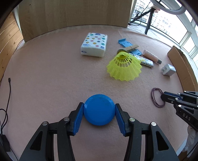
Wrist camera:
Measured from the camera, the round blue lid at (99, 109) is 10.6 centimeters away.
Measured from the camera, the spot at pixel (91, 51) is 15.5 centimeters away.
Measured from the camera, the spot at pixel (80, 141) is 9.9 centimeters away.
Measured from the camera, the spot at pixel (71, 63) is 16.0 centimeters away.
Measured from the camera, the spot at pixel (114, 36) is 22.2 centimeters away.
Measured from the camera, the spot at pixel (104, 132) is 10.9 centimeters away.
